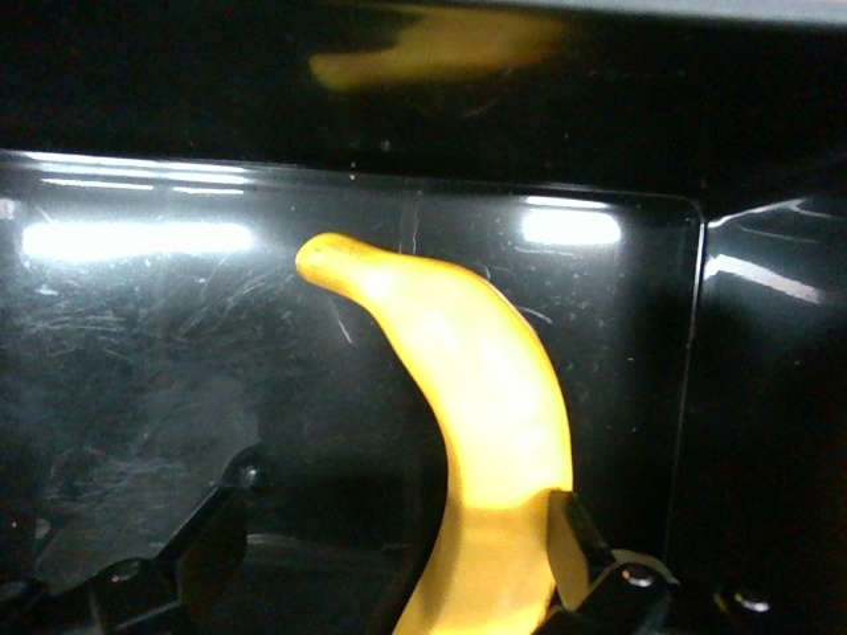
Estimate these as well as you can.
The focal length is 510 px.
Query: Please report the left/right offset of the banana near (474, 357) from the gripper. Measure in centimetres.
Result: Right 2.3 centimeters
